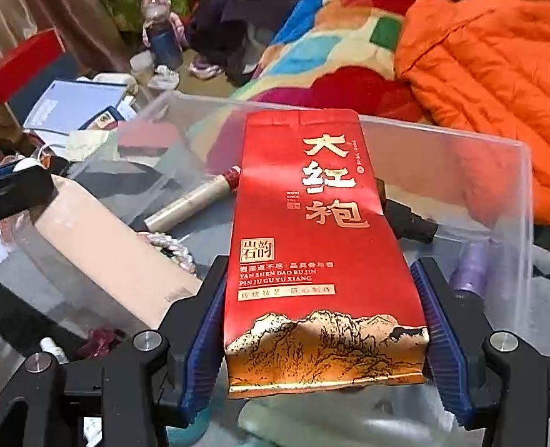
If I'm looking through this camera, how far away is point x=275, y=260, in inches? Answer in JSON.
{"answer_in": 4.2}

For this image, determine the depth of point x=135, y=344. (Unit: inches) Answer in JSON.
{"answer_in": 3.1}

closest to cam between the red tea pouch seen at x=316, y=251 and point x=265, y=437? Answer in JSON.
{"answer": "red tea pouch seen at x=316, y=251"}

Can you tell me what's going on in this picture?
A black gripper is holding a shiny packet with Chinese writing over a clear plastic bin, with assorted small items and colourful fabric around it.

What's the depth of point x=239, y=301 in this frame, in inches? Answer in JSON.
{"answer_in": 3.8}

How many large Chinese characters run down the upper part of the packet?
Three

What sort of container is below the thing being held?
A clear plastic bin

